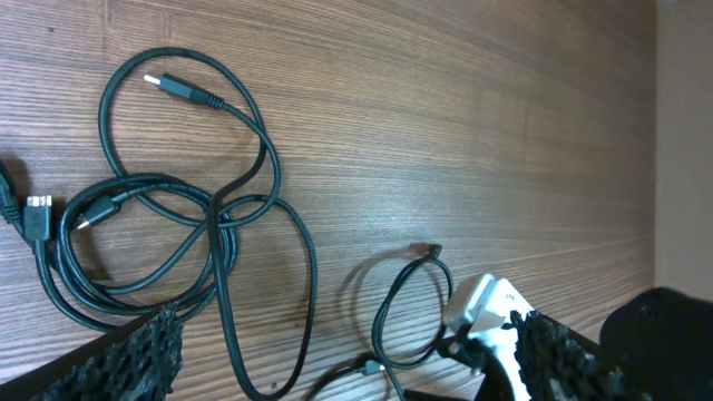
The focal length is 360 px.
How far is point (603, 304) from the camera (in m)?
0.632
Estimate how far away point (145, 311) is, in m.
0.235
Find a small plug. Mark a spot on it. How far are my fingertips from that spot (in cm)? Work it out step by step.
Where the fingertips would meet: pixel (353, 329), depth ~ 9.5 cm
Small plug: pixel (169, 82), depth ~ 24.7 cm
Ahead = object depth - fingertip depth = 24.7 - 9.5 = 15.2 cm
Right of the fingertips ~ -12.8 cm
Down from the fingertips ~ -11.5 cm
Distance = sqrt(ahead**2 + right**2 + down**2) = sqrt(15.2**2 + (-12.8)**2 + (-11.5)**2) = 23.0 cm
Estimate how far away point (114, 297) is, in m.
0.240
